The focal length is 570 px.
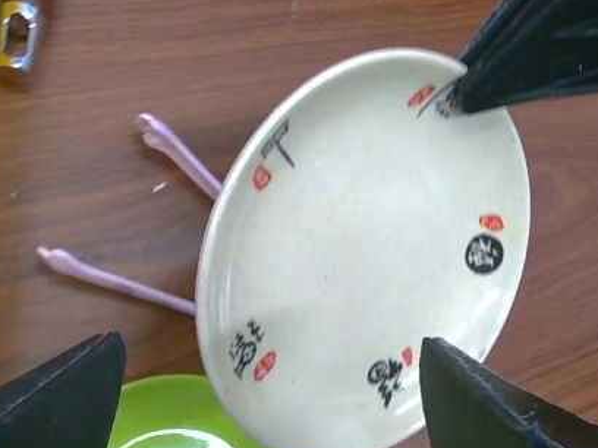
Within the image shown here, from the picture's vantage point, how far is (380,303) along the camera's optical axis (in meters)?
0.228

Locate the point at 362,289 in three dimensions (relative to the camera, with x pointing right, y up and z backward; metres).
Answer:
(0.025, -0.025, -0.221)

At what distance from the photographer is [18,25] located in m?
0.289

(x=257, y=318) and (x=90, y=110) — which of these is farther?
(x=90, y=110)

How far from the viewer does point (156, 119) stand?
0.296 metres

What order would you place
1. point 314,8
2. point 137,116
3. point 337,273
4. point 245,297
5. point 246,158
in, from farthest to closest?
point 314,8
point 137,116
point 337,273
point 245,297
point 246,158

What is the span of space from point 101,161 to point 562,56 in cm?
22.7

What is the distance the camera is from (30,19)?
29.0 cm

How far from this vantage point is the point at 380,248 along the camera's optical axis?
22.1cm

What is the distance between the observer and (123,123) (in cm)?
31.8

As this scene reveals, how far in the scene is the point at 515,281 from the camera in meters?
0.243

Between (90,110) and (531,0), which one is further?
(90,110)

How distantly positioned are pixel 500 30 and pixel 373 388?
0.142m

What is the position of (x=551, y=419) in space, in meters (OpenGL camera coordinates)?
(0.040, -0.031, -0.089)

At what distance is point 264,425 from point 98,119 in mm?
199

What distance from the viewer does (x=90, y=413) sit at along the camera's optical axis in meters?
0.120

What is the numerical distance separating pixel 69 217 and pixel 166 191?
0.052 meters

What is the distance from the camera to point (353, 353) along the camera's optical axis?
0.225 m

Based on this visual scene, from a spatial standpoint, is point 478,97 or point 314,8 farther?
point 314,8

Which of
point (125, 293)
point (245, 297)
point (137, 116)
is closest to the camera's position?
point (245, 297)

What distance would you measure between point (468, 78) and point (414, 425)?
0.139 meters

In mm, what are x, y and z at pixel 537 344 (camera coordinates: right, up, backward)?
(162, -82, -383)

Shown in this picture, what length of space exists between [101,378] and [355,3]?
33.5 centimetres
